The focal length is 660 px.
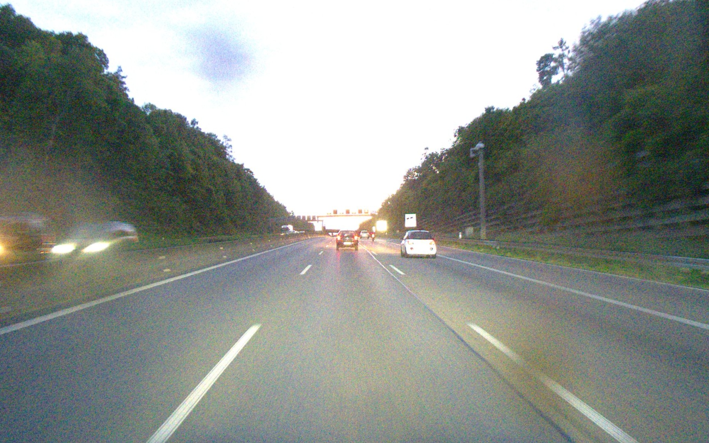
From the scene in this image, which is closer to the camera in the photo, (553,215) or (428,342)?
(428,342)

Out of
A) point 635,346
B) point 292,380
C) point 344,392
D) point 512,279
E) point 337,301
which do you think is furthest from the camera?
point 512,279

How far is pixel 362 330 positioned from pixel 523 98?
74.3 m

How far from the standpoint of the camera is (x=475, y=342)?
9.03 metres

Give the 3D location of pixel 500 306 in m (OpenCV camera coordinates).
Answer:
(2.91, 1.62, 13.19)

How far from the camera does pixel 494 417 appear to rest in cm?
545

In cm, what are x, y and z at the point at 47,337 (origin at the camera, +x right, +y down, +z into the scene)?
(-434, 156, 939)

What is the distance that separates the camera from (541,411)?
5.60 m

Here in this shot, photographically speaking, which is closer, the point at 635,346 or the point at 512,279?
the point at 635,346

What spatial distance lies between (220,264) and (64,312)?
15.7m

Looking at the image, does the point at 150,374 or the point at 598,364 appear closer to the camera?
the point at 150,374

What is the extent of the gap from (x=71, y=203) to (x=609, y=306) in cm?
7684

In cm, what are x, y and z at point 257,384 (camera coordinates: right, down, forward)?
(-96, 154, 656)

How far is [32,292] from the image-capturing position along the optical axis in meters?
12.4

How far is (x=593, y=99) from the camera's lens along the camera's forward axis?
4844 cm

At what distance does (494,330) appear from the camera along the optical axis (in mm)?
10105

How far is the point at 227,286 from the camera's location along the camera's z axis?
57.3 ft

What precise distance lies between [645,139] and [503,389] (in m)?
32.0

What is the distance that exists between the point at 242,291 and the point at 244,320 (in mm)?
5322

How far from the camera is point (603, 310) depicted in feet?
40.8

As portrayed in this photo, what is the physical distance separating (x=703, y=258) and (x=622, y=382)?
60.6 feet

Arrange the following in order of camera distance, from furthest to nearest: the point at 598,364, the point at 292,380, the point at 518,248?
1. the point at 518,248
2. the point at 598,364
3. the point at 292,380

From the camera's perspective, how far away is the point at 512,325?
34.7 feet
